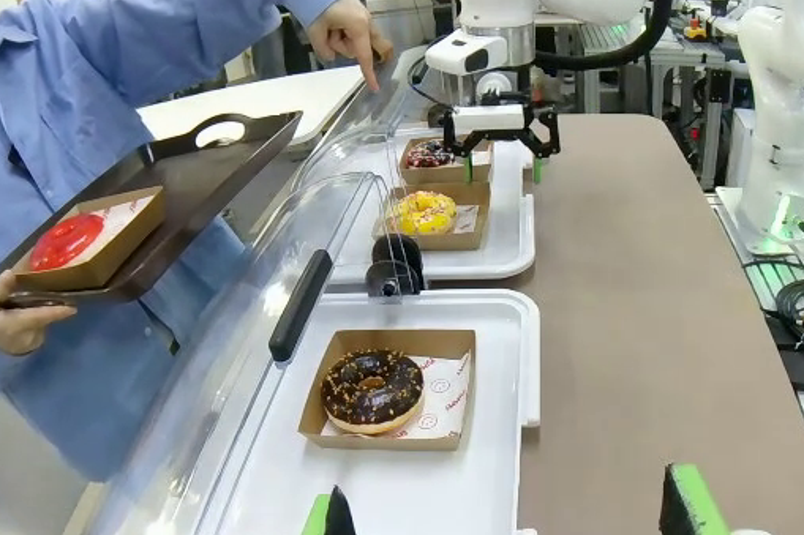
1. Hey, how wide's the glazed chocolate donut at (370, 392)? Roughly is fine. Don't use digits.
four inches
